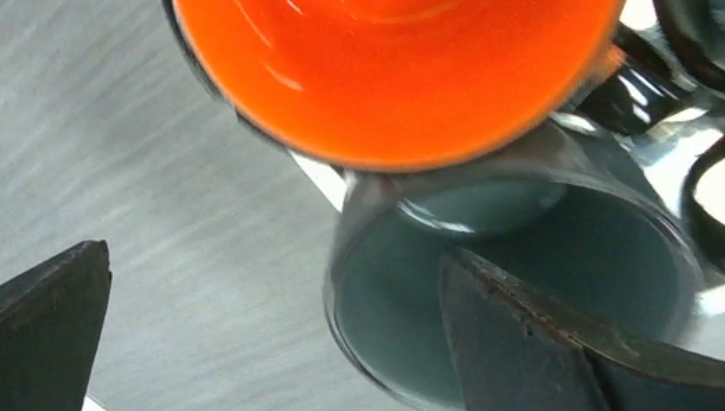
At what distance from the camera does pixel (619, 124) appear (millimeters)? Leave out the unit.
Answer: 217
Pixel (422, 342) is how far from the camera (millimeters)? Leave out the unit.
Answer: 189
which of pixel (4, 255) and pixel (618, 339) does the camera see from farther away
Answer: pixel (4, 255)
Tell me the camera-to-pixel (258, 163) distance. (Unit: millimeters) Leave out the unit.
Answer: 243
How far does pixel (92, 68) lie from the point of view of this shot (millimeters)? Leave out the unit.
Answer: 219
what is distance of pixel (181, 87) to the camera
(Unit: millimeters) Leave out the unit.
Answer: 223
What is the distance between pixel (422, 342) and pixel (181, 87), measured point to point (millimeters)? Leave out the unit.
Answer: 128
